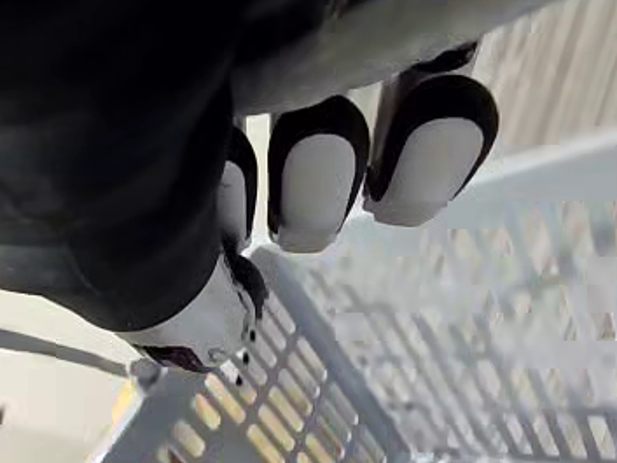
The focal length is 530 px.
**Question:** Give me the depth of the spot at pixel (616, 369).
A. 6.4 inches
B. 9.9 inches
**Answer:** B. 9.9 inches

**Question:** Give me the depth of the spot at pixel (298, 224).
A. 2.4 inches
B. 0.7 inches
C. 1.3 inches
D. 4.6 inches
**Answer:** D. 4.6 inches

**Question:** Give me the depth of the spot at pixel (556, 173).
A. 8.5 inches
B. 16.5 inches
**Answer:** A. 8.5 inches

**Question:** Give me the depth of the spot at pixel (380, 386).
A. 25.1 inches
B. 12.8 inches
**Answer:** B. 12.8 inches

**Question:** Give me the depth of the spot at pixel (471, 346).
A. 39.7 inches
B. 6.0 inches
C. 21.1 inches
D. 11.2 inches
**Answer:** D. 11.2 inches

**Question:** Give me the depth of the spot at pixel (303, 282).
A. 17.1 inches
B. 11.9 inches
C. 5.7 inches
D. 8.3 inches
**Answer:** B. 11.9 inches

